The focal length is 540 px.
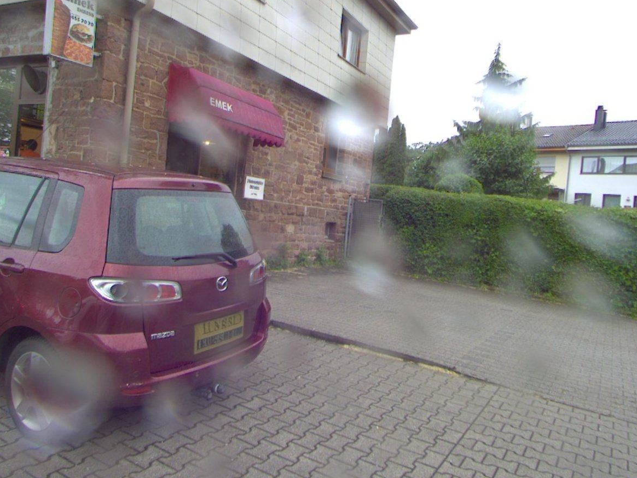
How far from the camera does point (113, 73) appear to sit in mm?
7508

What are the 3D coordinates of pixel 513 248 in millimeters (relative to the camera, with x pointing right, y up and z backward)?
(4360, -204, -12041)

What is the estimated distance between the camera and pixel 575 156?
40087 mm

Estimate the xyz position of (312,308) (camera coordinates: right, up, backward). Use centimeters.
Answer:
(-8, -90, -727)

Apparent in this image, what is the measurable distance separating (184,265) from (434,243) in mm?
10403

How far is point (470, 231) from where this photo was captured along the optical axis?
40.8ft

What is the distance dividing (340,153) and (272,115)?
4.50 m

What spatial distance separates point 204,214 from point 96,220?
1.12 metres

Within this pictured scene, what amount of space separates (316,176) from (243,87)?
3.37 meters

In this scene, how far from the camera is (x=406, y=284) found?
1143 cm

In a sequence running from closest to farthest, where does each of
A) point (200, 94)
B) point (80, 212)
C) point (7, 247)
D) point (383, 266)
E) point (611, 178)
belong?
1. point (80, 212)
2. point (7, 247)
3. point (200, 94)
4. point (383, 266)
5. point (611, 178)

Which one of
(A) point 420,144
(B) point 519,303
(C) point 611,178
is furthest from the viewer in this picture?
(A) point 420,144

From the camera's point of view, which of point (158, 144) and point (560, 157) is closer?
point (158, 144)

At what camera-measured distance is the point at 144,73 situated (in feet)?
26.2

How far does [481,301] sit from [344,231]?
4762 mm

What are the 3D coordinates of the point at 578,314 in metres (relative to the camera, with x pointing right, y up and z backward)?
(4.96, -1.38, -10.29)

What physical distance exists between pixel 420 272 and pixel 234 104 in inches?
251

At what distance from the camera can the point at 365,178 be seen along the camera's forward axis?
15210mm

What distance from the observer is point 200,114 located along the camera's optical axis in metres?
8.11

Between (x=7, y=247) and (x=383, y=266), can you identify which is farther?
(x=383, y=266)

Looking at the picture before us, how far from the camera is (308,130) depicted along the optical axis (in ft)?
40.3

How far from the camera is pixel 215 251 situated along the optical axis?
11.3 ft

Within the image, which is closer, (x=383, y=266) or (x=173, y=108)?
(x=173, y=108)
